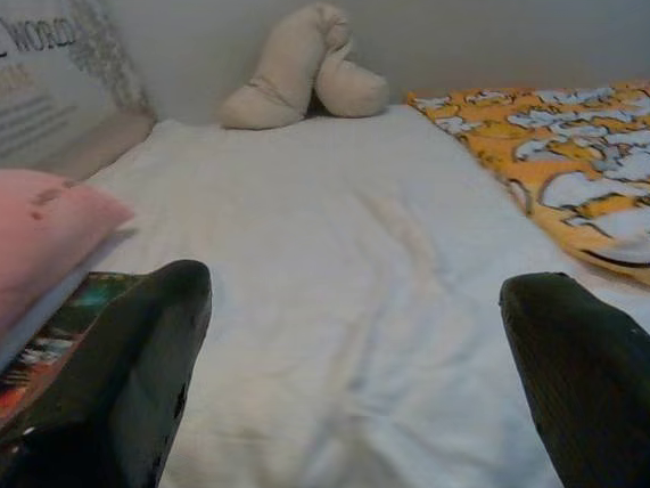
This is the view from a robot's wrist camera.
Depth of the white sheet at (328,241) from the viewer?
About 60.8 cm
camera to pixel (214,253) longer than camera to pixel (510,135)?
No
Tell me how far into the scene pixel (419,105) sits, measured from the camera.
About 134.5 cm
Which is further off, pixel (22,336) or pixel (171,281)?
Pixel (22,336)
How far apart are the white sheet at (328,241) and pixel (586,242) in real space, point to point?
About 29.7 cm
